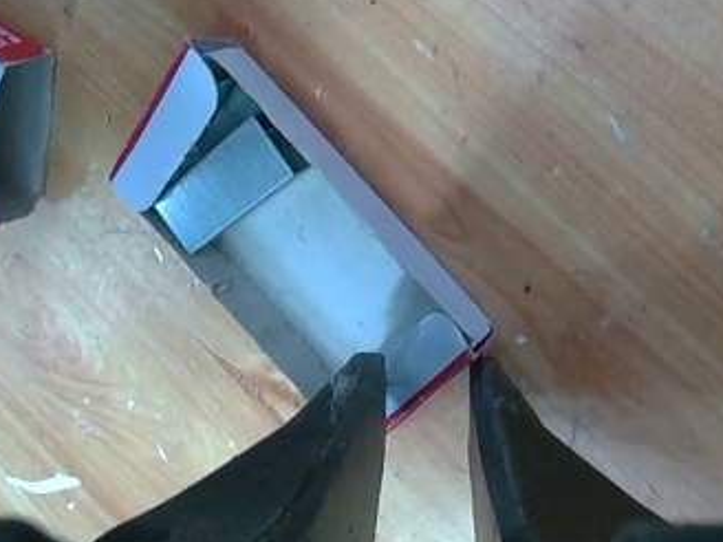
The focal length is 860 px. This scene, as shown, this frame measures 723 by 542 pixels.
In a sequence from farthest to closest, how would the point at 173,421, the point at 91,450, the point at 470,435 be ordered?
the point at 91,450 > the point at 173,421 > the point at 470,435

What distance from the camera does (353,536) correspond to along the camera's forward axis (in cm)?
11.9

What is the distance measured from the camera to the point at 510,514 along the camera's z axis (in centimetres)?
8.0

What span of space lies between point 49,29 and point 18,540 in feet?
0.524

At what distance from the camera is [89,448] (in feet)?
0.754

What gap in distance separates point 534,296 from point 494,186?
0.019 metres

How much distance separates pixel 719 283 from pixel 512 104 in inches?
1.60

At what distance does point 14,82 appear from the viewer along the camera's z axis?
176 mm

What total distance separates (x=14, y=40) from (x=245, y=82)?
0.060 metres

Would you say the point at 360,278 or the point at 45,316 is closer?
the point at 360,278

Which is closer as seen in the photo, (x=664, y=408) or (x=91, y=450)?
(x=664, y=408)

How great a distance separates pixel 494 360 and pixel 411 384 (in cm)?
1.5

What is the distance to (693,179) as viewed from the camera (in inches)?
4.61

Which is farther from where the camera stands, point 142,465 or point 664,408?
point 142,465

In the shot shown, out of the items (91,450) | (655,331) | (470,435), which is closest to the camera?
(655,331)

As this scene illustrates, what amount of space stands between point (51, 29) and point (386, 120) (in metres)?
0.079

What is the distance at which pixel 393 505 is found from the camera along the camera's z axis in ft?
0.578

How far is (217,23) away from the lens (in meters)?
0.155

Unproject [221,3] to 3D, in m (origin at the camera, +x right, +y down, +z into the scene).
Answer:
(-0.024, -0.047, 0.152)

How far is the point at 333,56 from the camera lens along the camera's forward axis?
0.143 meters

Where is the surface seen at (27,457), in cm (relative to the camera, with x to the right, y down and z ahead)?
(-9.1, 5.1, 24.8)

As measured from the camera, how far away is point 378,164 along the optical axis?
0.147 m

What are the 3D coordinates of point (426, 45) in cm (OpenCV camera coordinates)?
(1.0, -3.5, 13.3)
